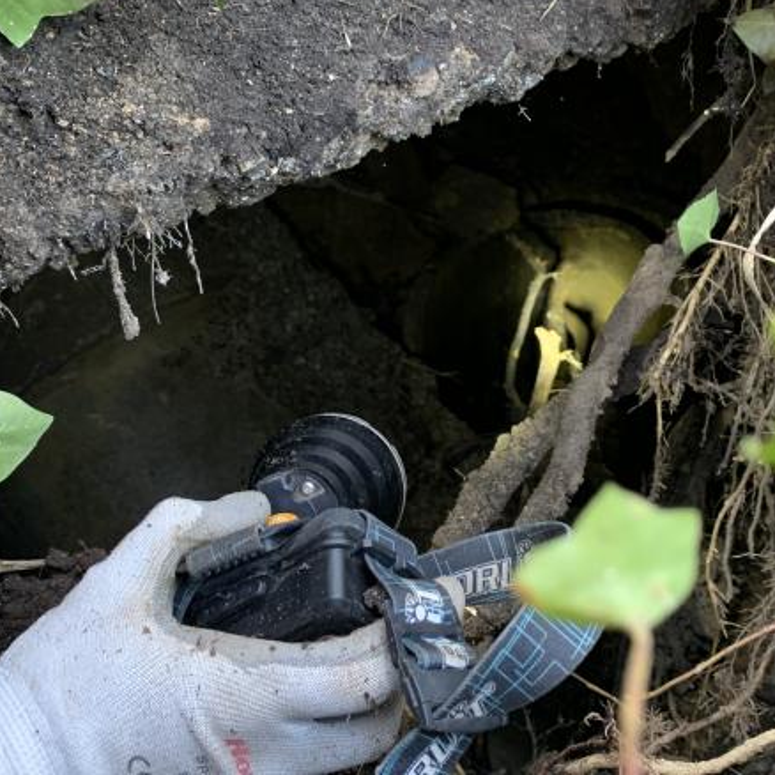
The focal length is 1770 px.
* **closer to camera (the green ivy leaf at (616, 563) vs the exposed tree root at (597, 377)):** The green ivy leaf
* **camera-to-pixel (105, 234) distance:** 0.827 metres
* **distance camera to pixel (130, 575):** 0.819 metres
* **true distance the green ivy leaf at (616, 563) to the exposed tree root at (597, 377):** 0.517 metres
* **estimated 3D distance, pixel (713, 338) to pixel (130, 575):** 0.359 metres
* **pixel (61, 214) z distance from camera:** 0.816 metres
* **Euclidean distance pixel (105, 234) to pixel (61, 214):** 0.023 metres
* **camera-to-pixel (713, 338) distance:** 1.001 metres
